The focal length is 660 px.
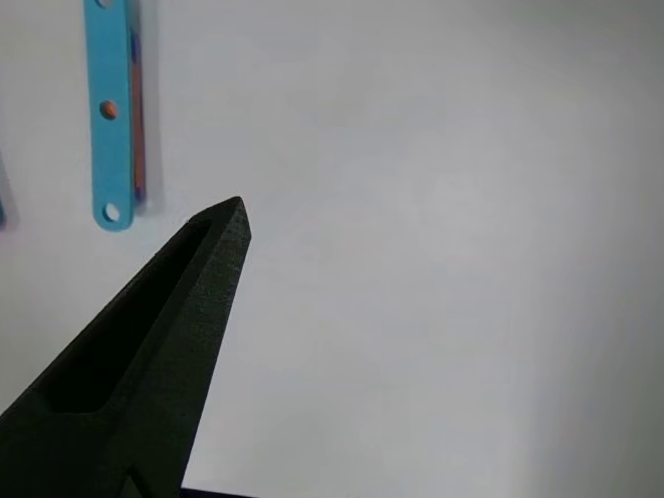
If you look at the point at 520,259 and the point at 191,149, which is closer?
the point at 520,259

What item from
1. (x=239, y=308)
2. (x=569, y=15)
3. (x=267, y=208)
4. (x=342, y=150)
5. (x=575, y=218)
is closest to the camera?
(x=569, y=15)

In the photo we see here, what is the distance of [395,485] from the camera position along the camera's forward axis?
36.2 centimetres

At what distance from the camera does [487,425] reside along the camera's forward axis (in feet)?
1.082

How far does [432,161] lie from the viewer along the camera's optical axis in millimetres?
294

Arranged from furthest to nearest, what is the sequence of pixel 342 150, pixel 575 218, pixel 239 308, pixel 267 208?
pixel 239 308 > pixel 267 208 > pixel 342 150 > pixel 575 218

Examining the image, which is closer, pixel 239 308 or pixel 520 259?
pixel 520 259

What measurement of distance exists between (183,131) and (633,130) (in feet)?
0.686

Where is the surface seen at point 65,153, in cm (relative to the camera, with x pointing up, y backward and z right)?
(4.9, -35.7, -13.1)

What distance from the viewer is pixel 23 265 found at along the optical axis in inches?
15.38

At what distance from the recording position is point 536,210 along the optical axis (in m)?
0.285

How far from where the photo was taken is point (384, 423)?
35.0 centimetres

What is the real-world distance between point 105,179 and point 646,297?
26.2 cm

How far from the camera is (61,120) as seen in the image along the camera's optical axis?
0.351m

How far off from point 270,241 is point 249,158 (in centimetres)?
4.2

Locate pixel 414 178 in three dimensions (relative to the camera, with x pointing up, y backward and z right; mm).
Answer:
(33, -299, 38)

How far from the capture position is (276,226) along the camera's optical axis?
1.087ft

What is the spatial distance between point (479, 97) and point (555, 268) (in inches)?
3.37

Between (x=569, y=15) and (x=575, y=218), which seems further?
(x=575, y=218)

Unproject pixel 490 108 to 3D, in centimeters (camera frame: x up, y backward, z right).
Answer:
(6.1, -27.8, 6.9)

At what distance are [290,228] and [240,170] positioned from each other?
0.037 m

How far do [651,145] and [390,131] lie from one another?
11.5 centimetres

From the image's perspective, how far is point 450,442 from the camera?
0.340 meters
